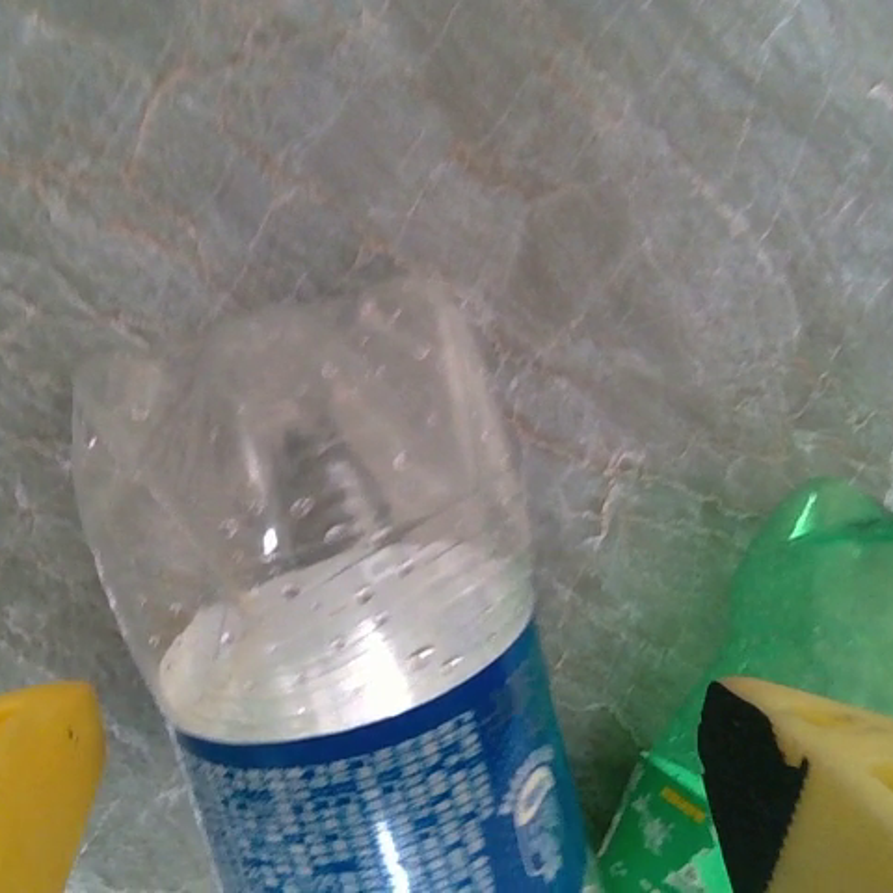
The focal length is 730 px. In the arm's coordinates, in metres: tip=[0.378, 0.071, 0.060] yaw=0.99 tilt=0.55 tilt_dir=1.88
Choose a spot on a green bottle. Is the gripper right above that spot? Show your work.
Green bottle: pixel (858, 596)
Going straight down, the gripper lands at: (392, 719)
Offset right in the picture ≈ 0.088 m
Offset up in the picture ≈ 0.006 m
Picture right, in the arm's axes = (cos(yaw), sin(yaw)) = (cos(0.99), sin(0.99)) = (0.549, 0.836)
Picture up, in the arm's axes = (-sin(yaw), cos(yaw)) = (-0.836, 0.549)
Move = offset right * picture right + offset up * picture up = 0.088 * (0.549, 0.836) + 0.006 * (-0.836, 0.549) = (0.043, 0.077) m
Target = tip + move = (0.378, 0.071) + (0.043, 0.077) = (0.421, 0.148) m
Length of the move = sqrt(0.043^2 + 0.077^2) = 0.088 m
Lined up (within 0.02 m)? 0.088 >= 0.02, so no
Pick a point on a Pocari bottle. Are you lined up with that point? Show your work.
Pocari bottle: pixel (337, 743)
Going straight down, the gripper lands at: (392, 719)
Offset right in the picture ≈ -0.010 m
Offset up in the picture ≈ 0.002 m
Picture right, in the arm's axes = (cos(yaw), sin(yaw)) = (cos(0.99), sin(0.99)) = (0.549, 0.836)
Picture up, in the arm's axes = (-sin(yaw), cos(yaw)) = (-0.836, 0.549)
Move = offset right * picture right + offset up * picture up = -0.010 * (0.549, 0.836) + 0.002 * (-0.836, 0.549) = (-0.007, -0.007) m
Target = tip + move = (0.378, 0.071) + (-0.007, -0.007) = (0.371, 0.064) m
Length of the move = sqrt((-0.007)^2 + (-0.007)^2) = 0.010 m
Lined up (within 0.02 m)? 0.010 < 0.02, so yes
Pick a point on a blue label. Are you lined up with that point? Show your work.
Blue label: pixel (439, 799)
Going straight down, the gripper lands at: (392, 719)
Offset right in the picture ≈ 0.002 m
Offset up in the picture ≈ -0.006 m
Picture right, in the arm's axes = (cos(yaw), sin(yaw)) = (cos(0.99), sin(0.99)) = (0.549, 0.836)
Picture up, in the arm's axes = (-sin(yaw), cos(yaw)) = (-0.836, 0.549)
Move = offset right * picture right + offset up * picture up = 0.002 * (0.549, 0.836) + (-0.006) * (-0.836, 0.549) = (0.006, -0.002) m
Target = tip + move = (0.378, 0.071) + (0.006, -0.002) = (0.384, 0.069) m
Length of the move = sqrt(0.006^2 + (-0.002)^2) = 0.006 m
Lined up (within 0.02 m)? 0.006 < 0.02, so yes
